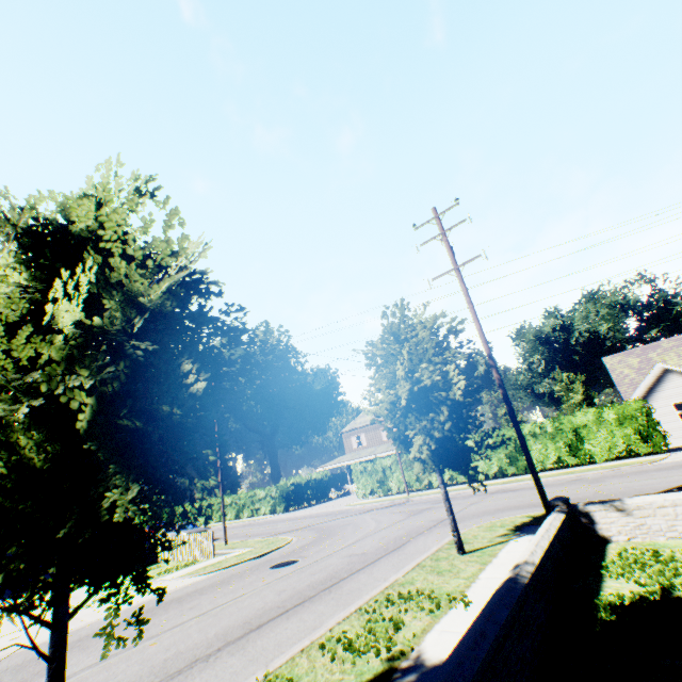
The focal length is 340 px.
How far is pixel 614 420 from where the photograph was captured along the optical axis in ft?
67.0

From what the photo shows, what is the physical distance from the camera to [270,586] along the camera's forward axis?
10.1 m

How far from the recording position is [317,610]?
7605 millimetres

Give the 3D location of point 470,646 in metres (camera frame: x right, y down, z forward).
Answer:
(1.29, 3.05, 3.40)

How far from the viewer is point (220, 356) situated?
3830 mm

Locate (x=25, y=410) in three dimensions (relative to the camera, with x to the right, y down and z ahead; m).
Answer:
(-2.66, 0.59, 2.87)

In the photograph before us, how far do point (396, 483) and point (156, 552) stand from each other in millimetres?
27142

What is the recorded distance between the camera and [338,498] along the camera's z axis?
134 ft

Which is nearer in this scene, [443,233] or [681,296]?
[443,233]

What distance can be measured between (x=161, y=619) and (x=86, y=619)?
12.4ft

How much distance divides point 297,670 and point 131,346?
5388 millimetres

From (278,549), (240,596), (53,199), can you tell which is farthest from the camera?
(278,549)

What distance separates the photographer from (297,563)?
40.5 ft

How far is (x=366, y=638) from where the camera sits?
5461mm

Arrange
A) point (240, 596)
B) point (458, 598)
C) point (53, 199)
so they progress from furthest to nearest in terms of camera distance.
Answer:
point (240, 596) > point (458, 598) > point (53, 199)

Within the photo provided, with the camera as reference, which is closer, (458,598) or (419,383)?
(458,598)

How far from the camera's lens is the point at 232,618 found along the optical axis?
322 inches

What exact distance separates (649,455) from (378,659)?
23.2m

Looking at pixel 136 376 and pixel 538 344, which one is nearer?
pixel 136 376

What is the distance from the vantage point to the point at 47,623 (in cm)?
309

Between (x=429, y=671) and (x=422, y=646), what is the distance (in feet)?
2.21

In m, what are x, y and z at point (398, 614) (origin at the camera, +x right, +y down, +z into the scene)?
(1.01, 4.85, 6.05)

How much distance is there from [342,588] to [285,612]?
5.02 ft
